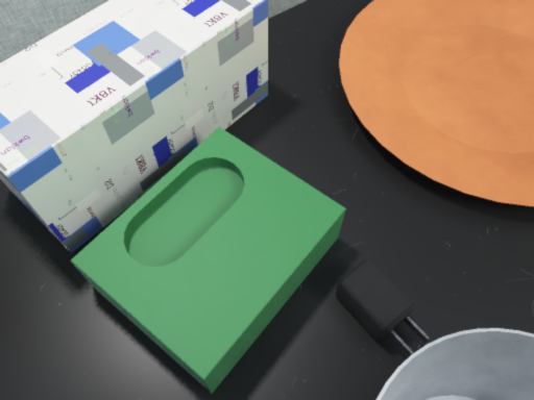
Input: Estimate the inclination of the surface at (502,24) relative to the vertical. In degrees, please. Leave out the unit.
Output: 75
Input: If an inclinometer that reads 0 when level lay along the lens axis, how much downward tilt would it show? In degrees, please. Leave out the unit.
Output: 58
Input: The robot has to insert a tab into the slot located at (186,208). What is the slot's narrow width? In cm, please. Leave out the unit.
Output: 4.0
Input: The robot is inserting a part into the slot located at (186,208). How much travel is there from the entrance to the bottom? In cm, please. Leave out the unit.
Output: 0.9
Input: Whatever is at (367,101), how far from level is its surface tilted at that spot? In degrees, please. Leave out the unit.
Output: 11
